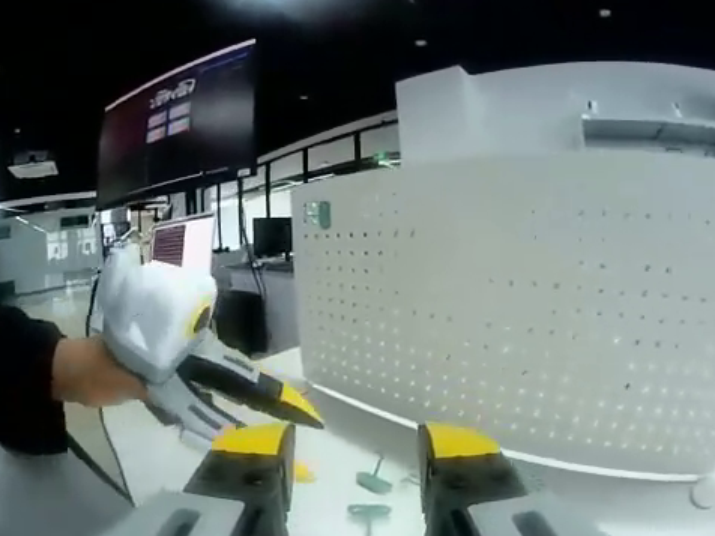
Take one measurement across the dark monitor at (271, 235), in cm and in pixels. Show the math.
True size ≈ 36.8 cm
Endpoints: (271, 218), (271, 255)
Size in the image = 255 − 218 = 37 px
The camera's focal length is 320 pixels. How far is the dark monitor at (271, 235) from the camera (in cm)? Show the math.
Distance from the camera = focal length × true size ÷ size in the image = 320 × 36.8 ÷ 37 = 318.3 cm
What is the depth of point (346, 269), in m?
0.477
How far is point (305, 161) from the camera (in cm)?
471.9
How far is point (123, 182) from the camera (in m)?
0.701
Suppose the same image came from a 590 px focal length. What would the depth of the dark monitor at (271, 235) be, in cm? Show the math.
Distance from the camera = focal length × true size ÷ size in the image = 590 × 36.8 ÷ 37 = 586.8 cm
